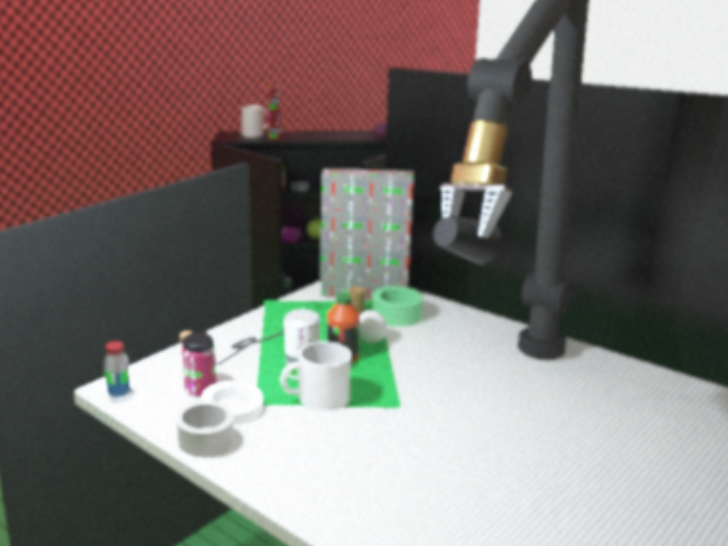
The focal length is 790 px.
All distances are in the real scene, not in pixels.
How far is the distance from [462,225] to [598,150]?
24.96 inches

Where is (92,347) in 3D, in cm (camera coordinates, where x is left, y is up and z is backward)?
(66.7, -18.8, -187.6)

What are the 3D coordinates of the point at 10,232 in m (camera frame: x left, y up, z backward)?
(0.764, 0.086, -1.608)

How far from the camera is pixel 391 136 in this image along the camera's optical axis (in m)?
2.04

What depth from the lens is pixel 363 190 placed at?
1.76 m

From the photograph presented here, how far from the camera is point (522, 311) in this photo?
196.4 cm

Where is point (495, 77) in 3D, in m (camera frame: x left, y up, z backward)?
(-0.194, 0.296, -1.242)

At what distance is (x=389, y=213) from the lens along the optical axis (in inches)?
70.07

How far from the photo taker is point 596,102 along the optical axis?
1715mm

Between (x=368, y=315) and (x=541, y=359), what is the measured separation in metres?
0.34

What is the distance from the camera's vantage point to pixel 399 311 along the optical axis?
1.73 m

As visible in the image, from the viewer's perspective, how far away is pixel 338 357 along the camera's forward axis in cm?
146.5

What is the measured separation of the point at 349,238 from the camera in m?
1.81

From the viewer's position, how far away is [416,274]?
211.7cm

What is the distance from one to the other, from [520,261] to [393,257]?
30.8 centimetres
